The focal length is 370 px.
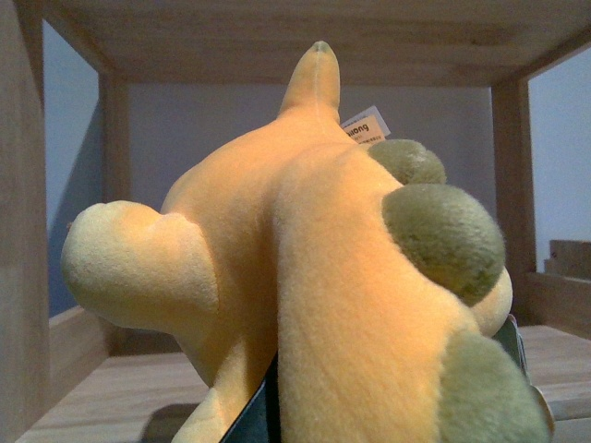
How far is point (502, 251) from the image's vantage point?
0.176ft

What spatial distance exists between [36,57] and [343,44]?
312 millimetres

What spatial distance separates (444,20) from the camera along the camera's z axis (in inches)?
15.53

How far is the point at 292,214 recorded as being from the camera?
0.078m

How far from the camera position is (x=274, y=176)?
10.6 centimetres

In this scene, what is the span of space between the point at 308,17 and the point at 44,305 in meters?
0.369

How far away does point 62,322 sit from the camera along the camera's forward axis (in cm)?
34.0

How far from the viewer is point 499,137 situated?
592 millimetres

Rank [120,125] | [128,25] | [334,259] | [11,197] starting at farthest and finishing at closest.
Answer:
[120,125]
[128,25]
[11,197]
[334,259]

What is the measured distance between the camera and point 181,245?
11.7 cm

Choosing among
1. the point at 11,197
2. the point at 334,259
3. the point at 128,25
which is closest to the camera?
the point at 334,259

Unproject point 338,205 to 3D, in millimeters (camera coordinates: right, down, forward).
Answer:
(8, -4, 66)

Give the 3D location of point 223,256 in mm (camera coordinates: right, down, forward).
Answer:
(-23, 10, 115)

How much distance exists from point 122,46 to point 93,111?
120mm

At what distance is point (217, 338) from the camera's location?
120mm

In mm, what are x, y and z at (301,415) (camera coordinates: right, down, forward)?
(1, 28, 54)

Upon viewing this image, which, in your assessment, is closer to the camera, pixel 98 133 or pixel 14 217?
pixel 14 217

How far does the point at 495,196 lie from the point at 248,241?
61.5 centimetres

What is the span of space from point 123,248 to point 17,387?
254 mm

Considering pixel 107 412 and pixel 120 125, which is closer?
pixel 107 412

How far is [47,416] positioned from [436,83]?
62.7 centimetres

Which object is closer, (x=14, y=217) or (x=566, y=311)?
(x=14, y=217)

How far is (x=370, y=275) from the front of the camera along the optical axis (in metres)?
0.055
